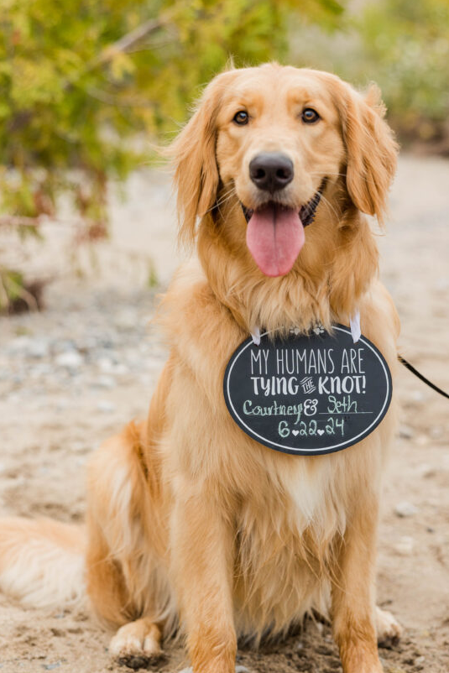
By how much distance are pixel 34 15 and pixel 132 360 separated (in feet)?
9.55

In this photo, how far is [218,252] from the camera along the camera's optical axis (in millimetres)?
2526

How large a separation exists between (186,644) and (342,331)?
3.72 feet

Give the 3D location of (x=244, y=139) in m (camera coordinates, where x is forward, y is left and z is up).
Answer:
(2.47, -0.06, 0.60)

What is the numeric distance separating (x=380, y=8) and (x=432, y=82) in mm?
7654

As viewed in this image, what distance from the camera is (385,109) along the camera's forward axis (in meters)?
2.67

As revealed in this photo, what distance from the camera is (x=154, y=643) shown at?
2.78m

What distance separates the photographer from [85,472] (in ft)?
13.2

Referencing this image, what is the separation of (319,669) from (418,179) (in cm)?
1461

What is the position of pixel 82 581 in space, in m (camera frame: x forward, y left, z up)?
(3.12, 0.55, -0.95)

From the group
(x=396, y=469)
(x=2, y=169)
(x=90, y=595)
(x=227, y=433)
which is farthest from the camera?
(x=2, y=169)

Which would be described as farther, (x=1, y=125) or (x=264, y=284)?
(x=1, y=125)

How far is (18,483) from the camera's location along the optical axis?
388 centimetres

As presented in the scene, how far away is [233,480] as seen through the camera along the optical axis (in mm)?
2401

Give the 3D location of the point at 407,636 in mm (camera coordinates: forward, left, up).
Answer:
(2865, -647, -1062)

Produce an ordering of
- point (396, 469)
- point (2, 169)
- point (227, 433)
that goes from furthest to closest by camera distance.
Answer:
point (2, 169) → point (396, 469) → point (227, 433)

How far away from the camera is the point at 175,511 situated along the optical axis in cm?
253

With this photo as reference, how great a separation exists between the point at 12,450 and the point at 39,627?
4.81 ft

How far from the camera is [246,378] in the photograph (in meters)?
2.39

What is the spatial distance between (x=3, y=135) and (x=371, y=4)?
23.4 meters

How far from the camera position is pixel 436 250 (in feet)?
32.3

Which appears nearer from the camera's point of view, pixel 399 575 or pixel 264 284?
pixel 264 284

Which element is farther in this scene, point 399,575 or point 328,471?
point 399,575
